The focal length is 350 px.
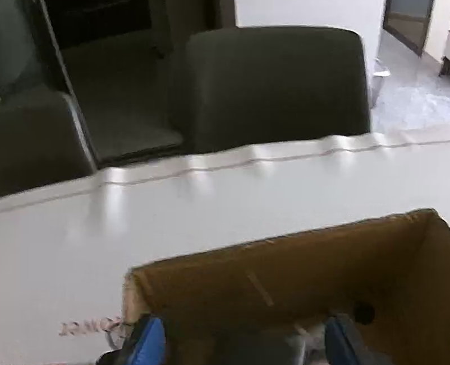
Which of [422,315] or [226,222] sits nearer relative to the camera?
[422,315]

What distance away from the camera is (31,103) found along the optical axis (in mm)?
517

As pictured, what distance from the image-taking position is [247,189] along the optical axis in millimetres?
476

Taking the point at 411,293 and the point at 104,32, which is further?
the point at 104,32

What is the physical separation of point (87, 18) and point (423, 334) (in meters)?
3.322

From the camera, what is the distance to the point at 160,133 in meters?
1.801

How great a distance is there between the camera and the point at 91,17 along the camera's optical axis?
8.998ft

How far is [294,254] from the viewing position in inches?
9.23

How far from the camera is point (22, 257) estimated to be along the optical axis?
42.6 centimetres

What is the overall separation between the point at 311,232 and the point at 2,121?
0.559 metres

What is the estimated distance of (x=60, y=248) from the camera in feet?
1.410

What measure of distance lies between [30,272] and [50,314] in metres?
0.081

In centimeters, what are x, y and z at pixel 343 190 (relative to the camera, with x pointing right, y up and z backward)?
(16.5, -0.8, -46.2)

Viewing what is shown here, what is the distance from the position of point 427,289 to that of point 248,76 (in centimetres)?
51.2

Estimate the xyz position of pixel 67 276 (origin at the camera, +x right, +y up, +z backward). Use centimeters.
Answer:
(-20.4, -11.4, -39.8)

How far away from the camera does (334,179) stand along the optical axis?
47.8 centimetres

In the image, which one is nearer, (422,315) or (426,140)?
(422,315)
